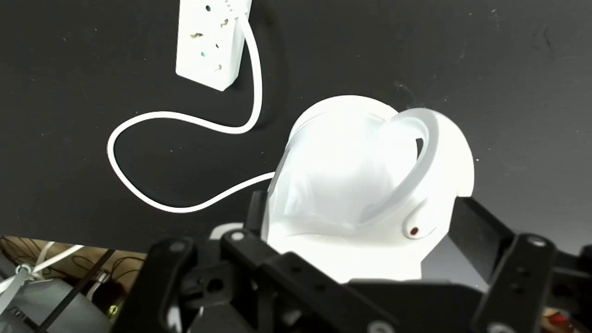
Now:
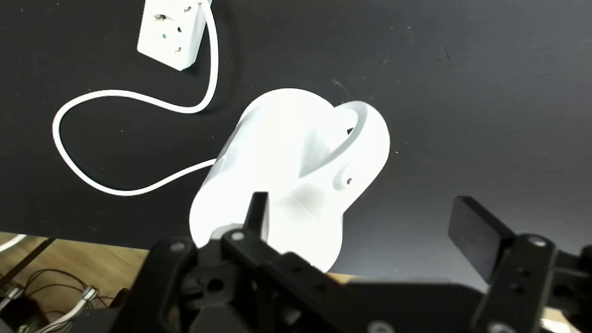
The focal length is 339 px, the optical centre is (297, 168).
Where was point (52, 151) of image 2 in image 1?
[109, 172]
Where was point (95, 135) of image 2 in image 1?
[147, 156]
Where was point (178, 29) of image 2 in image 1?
[216, 46]
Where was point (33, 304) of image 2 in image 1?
[119, 287]
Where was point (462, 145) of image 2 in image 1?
[565, 148]
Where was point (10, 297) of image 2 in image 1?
[100, 281]
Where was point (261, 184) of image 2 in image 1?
[320, 237]
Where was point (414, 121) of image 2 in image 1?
[500, 123]
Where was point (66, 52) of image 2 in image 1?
[110, 78]
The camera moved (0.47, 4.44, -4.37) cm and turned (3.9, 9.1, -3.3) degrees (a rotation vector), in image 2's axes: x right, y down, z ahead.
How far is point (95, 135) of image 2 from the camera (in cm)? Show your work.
In image 1: (147, 156)
Lens distortion: small
Corrected for the turn = (147, 156) rotated by (-3.9, -9.1, 3.3) degrees = (78, 168)
Shift in y = 168 − 135 = 33 px
Pixels from centre = 168 − 168 = 0 px
Depth = (focal length × move down − pixels from centre × move ahead) / shift = (339 × 4.44 − 0 × (-4.37)) / 33 = (1505.16 − 0) / 33 = 1505.16 / 33 = 45.6 cm
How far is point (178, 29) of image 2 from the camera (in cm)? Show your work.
In image 1: (216, 46)
Lens distortion: small
Corrected for the turn = (216, 46) rotated by (-3.9, -9.1, 3.3) degrees = (166, 60)
Shift in y = 60 − 29 = 31 px
Pixels from centre = 60 − 168 = -108 px
Depth = (focal length × move down − pixels from centre × move ahead) / shift = (339 × 4.44 − (-108) × (-4.37)) / 31 = (1505.16 − 471.96) / 31 = 1033.2 / 31 = 33.3 cm
